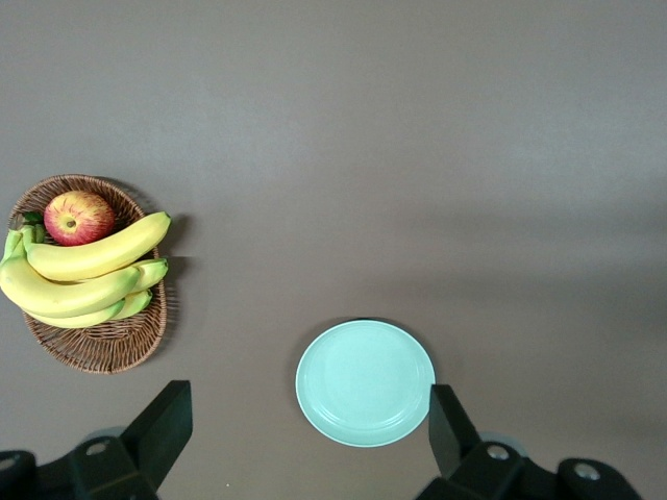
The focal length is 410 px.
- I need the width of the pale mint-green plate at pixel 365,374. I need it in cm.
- 19.7 centimetres.
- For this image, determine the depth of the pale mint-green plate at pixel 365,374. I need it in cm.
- 59.4 centimetres.
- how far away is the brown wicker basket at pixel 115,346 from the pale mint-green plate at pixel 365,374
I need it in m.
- 0.369 metres.
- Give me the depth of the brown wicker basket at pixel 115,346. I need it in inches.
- 23.1 inches.
